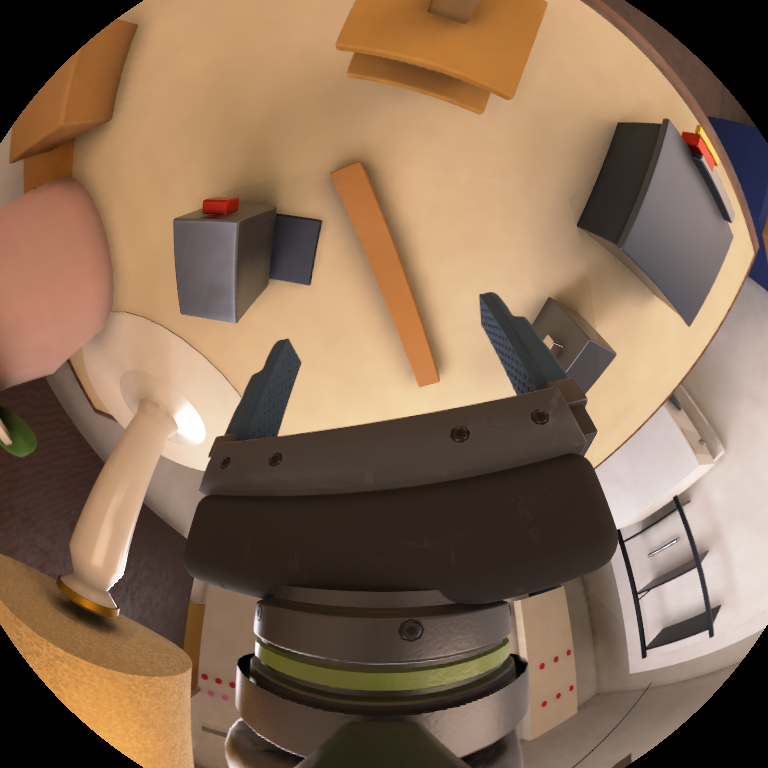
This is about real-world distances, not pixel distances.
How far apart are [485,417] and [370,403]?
0.322 m

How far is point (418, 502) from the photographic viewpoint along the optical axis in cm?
5.2

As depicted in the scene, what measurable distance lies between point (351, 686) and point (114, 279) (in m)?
0.454

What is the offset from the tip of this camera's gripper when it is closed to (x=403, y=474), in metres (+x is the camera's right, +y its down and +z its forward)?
(0.005, 0.051, -0.093)

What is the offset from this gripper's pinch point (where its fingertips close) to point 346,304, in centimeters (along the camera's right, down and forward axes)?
(-3.9, -5.3, 12.8)

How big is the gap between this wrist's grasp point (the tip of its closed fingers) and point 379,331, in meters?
0.154

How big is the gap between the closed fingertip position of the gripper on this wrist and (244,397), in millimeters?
83

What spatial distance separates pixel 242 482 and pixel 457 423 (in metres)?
0.061

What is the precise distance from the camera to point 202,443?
46.1 cm

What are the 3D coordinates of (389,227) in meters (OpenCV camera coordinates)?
(0.005, -0.144, 0.224)

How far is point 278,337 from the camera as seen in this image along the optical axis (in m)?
0.305

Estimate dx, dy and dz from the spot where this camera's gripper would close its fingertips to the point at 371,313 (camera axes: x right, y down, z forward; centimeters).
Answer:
(-1.3, -4.5, 13.6)

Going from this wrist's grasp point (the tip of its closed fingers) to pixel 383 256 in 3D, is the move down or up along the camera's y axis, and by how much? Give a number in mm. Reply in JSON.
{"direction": "up", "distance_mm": 84}

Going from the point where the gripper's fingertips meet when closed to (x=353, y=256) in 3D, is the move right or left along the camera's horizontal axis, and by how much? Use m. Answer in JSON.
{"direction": "left", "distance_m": 0.029}

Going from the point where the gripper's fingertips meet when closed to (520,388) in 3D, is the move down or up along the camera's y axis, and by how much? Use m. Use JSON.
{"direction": "down", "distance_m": 0.033}

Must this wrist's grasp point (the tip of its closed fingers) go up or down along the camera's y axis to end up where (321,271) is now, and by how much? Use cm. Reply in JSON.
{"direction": "up", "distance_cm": 8.1}

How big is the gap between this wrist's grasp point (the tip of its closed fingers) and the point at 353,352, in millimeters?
175

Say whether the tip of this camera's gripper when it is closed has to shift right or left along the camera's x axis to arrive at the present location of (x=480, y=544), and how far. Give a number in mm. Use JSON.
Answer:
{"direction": "right", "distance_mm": 18}

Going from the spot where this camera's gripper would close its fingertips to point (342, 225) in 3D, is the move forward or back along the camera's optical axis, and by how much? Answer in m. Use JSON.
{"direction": "forward", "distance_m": 0.070}

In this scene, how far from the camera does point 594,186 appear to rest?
0.553 feet
